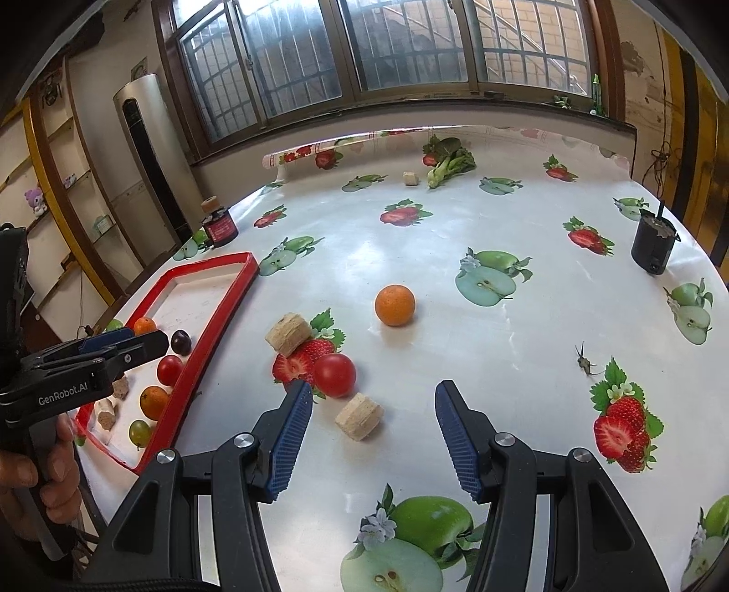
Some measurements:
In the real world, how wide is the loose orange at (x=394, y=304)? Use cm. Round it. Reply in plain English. Roughly 3cm.
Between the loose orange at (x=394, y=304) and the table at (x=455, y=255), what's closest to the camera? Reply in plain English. The loose orange is in front.
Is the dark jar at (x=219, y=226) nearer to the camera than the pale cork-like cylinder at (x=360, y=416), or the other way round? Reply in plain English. Should be the pale cork-like cylinder.
